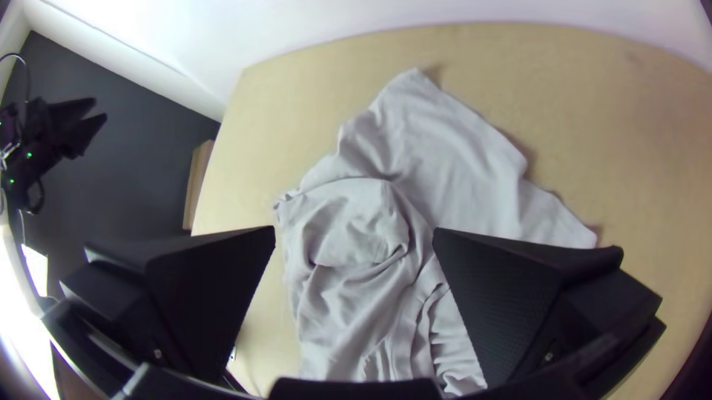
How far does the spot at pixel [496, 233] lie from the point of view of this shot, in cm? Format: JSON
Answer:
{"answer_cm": 23.2}
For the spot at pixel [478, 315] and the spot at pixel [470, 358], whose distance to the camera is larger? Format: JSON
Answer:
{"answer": "spot at pixel [470, 358]"}
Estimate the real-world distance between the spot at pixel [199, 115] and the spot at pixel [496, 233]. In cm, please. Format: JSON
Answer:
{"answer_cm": 171.9}
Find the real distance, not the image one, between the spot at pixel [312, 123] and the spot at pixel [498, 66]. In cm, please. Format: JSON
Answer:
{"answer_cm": 30.6}
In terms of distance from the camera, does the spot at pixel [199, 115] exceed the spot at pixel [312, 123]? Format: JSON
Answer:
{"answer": true}
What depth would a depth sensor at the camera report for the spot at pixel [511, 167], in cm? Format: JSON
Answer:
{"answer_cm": 24.0}
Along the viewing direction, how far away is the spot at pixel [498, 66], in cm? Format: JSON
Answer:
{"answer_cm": 27.4}
